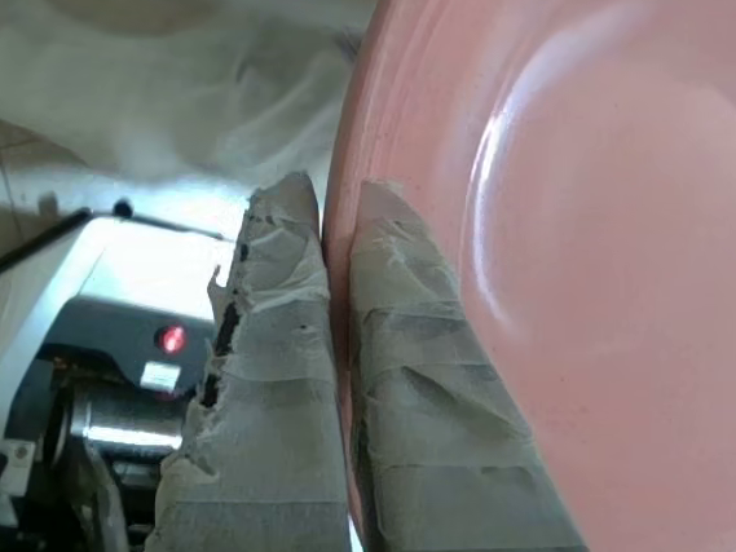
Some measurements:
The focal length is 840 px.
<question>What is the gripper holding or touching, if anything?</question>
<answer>The rim of a pink dish.</answer>
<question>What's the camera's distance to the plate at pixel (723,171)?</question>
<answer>Roughly 18.8 cm.</answer>
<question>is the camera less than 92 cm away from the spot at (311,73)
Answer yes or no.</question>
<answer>Yes.</answer>
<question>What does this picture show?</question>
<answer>A close-up from a robot gripper whose two worn, grey-taped fingers are at the rim of a shiny pink dish, with machine parts and a pale, blurry surface behind.</answer>
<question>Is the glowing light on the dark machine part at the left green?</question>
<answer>No, it's red.</answer>
